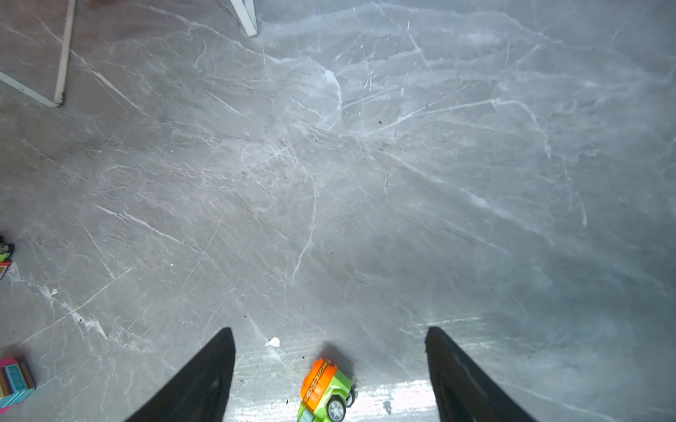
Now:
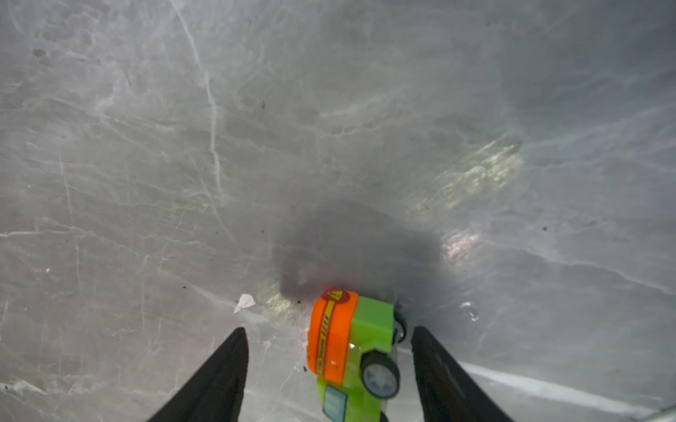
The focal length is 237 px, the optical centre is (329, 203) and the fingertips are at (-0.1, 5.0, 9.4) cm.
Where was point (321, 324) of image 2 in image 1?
[318, 371]
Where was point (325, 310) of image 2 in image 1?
[321, 366]
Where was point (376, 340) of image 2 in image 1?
[340, 391]
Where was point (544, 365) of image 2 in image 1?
out of view
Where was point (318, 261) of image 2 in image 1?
[324, 340]
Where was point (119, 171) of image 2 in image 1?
[248, 240]
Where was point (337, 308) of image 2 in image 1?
[327, 367]
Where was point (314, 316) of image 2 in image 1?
[314, 368]
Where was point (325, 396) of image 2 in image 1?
[302, 414]
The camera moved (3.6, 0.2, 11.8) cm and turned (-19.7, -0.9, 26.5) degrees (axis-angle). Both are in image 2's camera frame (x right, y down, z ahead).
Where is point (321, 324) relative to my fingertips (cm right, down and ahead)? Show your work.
Match in image 1: (318, 371)
Lens distortion: small, but non-square pixels can throw off triangulation
Depth ~ 8.7 cm
Right of the camera ~ -0.3 cm
Down from the camera ~ 4.2 cm
Offset = (right, down, depth) - fingertips = (-0.3, 4.2, 8.7) - (-0.1, 5.0, 9.4) = (-0.2, -0.8, -0.7) cm
Between the fingers? maybe
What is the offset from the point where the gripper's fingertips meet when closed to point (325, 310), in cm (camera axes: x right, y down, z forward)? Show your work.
Match in image 1: (321, 366)
Lens distortion: small, but non-square pixels can throw off triangulation
Depth ~ 8.9 cm
Right of the camera ~ -0.2 cm
Down from the camera ~ 3.8 cm
Offset = (right, down, depth) - fingertips = (-0.2, 3.8, 8.9) - (-0.1, 5.0, 9.4) = (-0.1, -1.2, -0.5) cm
Between the fingers? maybe
